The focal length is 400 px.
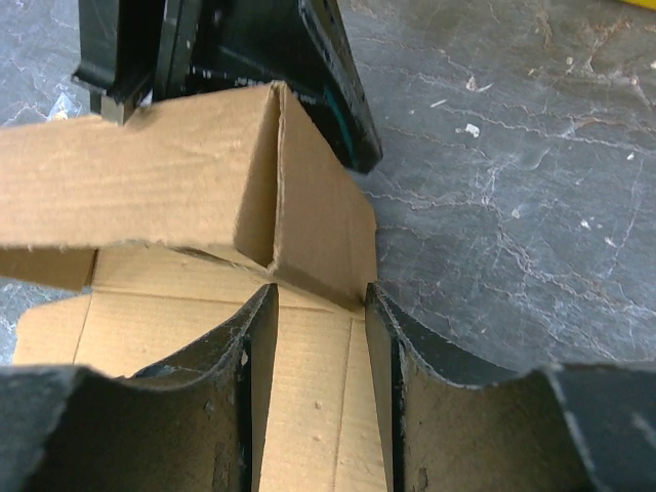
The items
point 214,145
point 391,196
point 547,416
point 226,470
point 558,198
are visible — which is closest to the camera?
point 547,416

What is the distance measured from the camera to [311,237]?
117mm

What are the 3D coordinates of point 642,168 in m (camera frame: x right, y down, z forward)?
(0.125, -0.031, 0.156)

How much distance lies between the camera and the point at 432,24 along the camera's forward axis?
21.2cm

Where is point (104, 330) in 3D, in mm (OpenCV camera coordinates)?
(-131, 50, 235)

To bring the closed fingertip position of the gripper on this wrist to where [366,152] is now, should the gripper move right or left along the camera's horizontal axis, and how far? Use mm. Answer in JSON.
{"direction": "right", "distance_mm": 18}

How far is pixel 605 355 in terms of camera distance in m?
0.143

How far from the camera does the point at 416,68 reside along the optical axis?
0.682ft

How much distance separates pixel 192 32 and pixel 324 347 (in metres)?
0.132

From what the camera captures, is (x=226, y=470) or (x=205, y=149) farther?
(x=205, y=149)

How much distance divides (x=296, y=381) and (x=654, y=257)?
0.150 metres

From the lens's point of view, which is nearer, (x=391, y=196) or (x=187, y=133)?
(x=187, y=133)

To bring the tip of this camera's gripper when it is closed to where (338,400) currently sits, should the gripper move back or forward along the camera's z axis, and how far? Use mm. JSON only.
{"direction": "forward", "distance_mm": 23}

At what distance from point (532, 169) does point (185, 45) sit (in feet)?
0.472

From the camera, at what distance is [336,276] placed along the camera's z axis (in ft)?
0.438

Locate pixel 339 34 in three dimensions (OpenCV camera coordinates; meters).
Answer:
(0.004, -0.069, 0.130)

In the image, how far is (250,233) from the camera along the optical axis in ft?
0.313

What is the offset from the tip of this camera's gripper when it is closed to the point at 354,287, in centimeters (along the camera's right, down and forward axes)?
(1.3, -0.3, 0.1)

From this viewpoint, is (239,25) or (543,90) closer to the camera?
(239,25)

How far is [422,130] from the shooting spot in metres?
0.196

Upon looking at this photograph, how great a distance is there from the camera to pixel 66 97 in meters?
0.325

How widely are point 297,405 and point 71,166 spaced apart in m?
0.129

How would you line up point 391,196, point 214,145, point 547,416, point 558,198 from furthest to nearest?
point 391,196, point 558,198, point 214,145, point 547,416

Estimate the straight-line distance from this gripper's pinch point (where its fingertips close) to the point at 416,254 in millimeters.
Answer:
55

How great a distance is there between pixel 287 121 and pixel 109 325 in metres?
0.191

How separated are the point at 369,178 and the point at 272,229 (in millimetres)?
108

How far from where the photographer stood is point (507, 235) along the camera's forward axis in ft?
0.550
